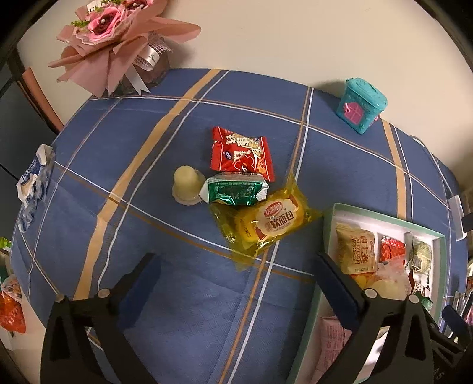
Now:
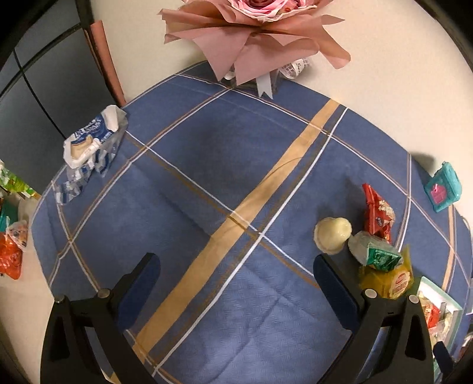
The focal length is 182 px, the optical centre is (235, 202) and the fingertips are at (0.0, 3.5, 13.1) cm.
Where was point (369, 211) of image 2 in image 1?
[216, 149]
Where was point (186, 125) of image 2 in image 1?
[89, 140]
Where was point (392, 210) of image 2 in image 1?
[248, 140]
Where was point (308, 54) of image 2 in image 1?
[146, 46]
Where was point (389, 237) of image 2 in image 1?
[270, 172]
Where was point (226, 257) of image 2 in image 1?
[107, 229]
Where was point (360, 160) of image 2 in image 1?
[230, 110]
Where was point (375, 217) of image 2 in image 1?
[222, 153]
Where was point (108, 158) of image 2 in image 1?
[44, 186]
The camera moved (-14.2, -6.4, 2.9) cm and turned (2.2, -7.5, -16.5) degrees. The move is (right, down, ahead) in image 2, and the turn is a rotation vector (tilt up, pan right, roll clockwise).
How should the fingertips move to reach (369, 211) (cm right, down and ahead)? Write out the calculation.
In image 1: (216, 149)
Lens distortion: too large to triangulate
Estimated depth ≈ 17.5 cm
Right of the camera ≈ 16.1 cm
Down from the camera ≈ 1.0 cm
From the fingertips = (right, down, depth) - fingertips = (16.1, 1.0, 17.5) - (0.0, 3.5, 13.1) = (16.1, -2.5, 4.4) cm
Between the fingers? no
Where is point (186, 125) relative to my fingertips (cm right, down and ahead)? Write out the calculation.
In image 1: (89, 140)
Lens distortion: too large to triangulate
Estimated depth ≈ 29.3 cm
Right of the camera ≈ -8.7 cm
Down from the camera ≈ -13.8 cm
From the fingertips = (right, down, depth) - fingertips = (-8.7, -13.8, 29.3) - (0.0, 3.5, 13.1) = (-8.7, -17.3, 16.2) cm
Between the fingers? no
